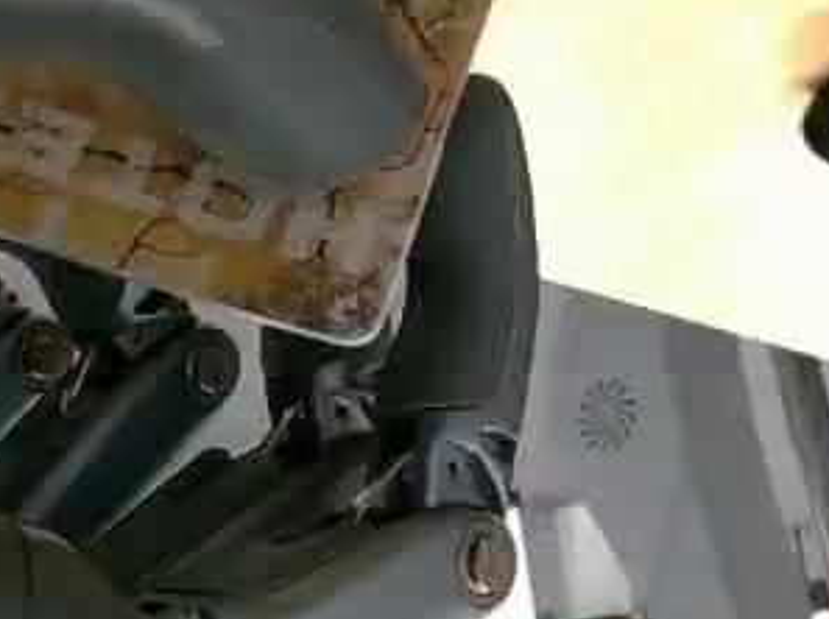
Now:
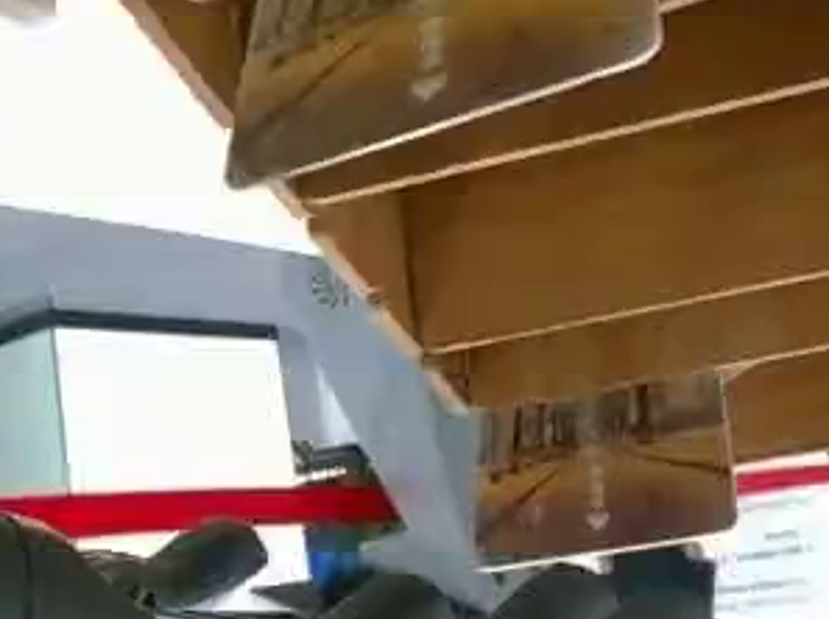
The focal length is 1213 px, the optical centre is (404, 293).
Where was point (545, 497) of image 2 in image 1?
out of view
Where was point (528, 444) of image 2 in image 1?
out of view
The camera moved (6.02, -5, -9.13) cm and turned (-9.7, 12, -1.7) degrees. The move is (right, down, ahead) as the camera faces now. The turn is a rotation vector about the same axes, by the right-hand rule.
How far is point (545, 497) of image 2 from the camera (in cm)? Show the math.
Same point in image 1: out of view, so can't triangulate
Depth by eye ≈ 28.0 cm
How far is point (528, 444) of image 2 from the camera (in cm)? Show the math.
Same point in image 1: out of view, so can't triangulate
Depth by eye ≈ 28.8 cm
